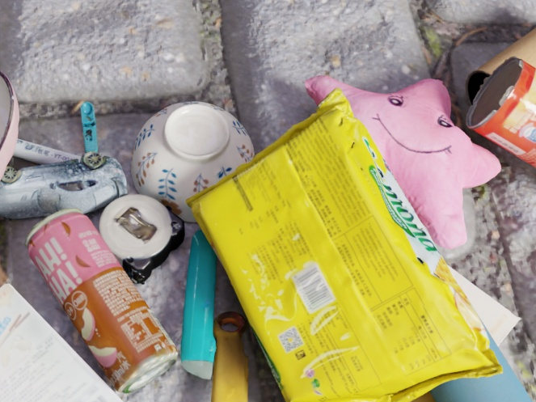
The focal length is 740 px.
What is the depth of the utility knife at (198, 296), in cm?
61.4
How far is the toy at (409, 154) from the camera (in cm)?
66.5
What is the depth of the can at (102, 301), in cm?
58.9
